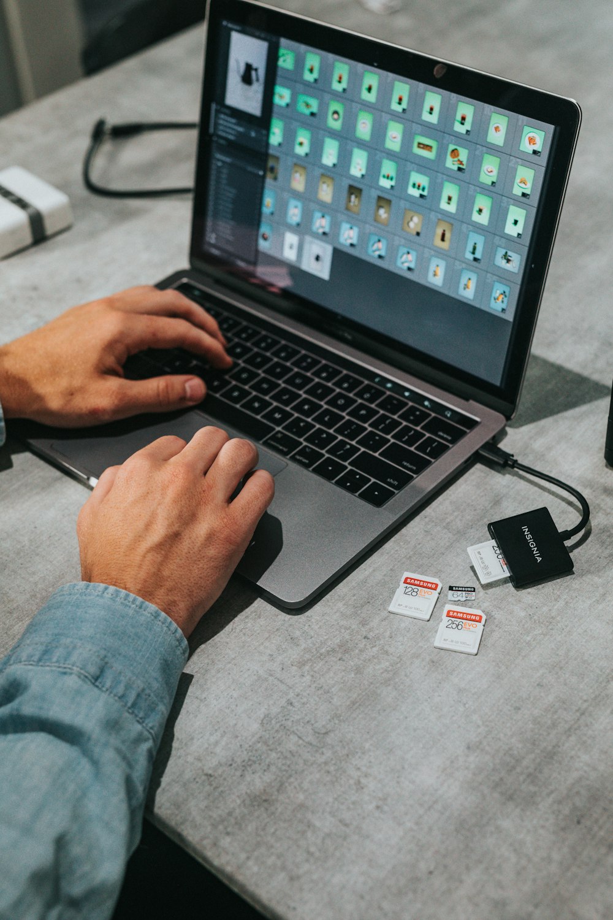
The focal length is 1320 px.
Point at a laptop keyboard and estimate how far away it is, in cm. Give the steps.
Pixel: (315, 405)
Edges: (141, 352), (436, 457)
Span in the image = √((436 − 141)² + (457 − 352)²) = 313 px
Physical span ≈ 23.8 cm
Distance from the camera = focal length × physical span / span in the image = 1320 × 23.8 / 313 = 100.4 cm
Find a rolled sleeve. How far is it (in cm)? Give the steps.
Pixel: (108, 647)
Edges: (37, 614), (176, 682)
Span in the image = √((176 − 37)² + (682 − 614)²) = 155 px
Physical span ≈ 9.8 cm
Distance from the camera = focal length × physical span / span in the image = 1320 × 9.8 / 155 = 83.5 cm
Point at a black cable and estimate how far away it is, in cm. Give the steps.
Pixel: (125, 132)
Edges: (83, 171), (197, 127)
Span in the image = √((197 − 83)² + (171 − 127)²) = 122 px
Physical span ≈ 12.6 cm
Distance from the camera = focal length × physical span / span in the image = 1320 × 12.6 / 122 = 136.3 cm
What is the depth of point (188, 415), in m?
1.019
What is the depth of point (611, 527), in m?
0.942
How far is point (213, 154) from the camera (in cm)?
108.3
